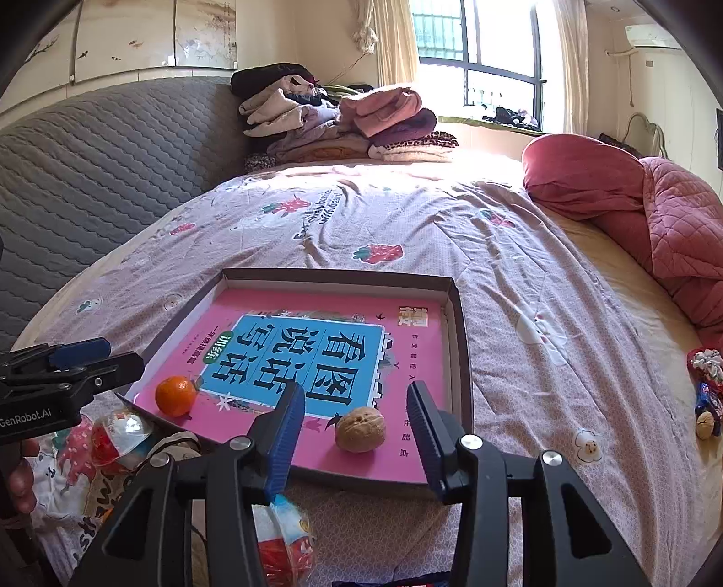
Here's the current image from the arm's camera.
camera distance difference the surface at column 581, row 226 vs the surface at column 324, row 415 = 13.0 inches
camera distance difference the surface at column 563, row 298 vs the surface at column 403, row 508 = 6.7 inches
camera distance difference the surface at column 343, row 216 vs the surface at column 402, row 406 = 12.9 inches
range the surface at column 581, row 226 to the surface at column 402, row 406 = 26.4 inches
